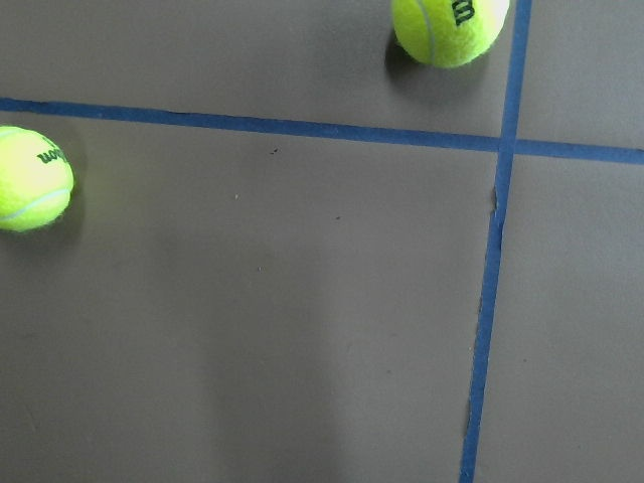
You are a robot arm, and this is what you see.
<question>Between pixel (272, 67) and pixel (243, 152), how far is it? In centimeters, please. Digits only.</question>
<answer>6.2</answer>
<question>what is distance of pixel (405, 161) to the camera
In centimeters, please. Digits only.</question>
<answer>32.3</answer>
<question>What's the z-distance of pixel (243, 152) from the camera? In centimeters, please. Digits only.</question>
<answer>33.1</answer>
<question>Can you tell how far pixel (46, 226) is from the camera? In centimeters, please. Digits only.</question>
<answer>34.5</answer>
<question>Along the viewing direction, how far away is pixel (607, 57)? In centimeters, please. Digits only.</question>
<answer>31.0</answer>
<question>What's the distance to pixel (272, 67) from the camera position? In centimeters, please. Digits only.</question>
<answer>32.6</answer>
<question>Estimate the true distance between pixel (405, 161) and pixel (607, 57). In centimeters, please. Digits only.</question>
<answer>15.0</answer>
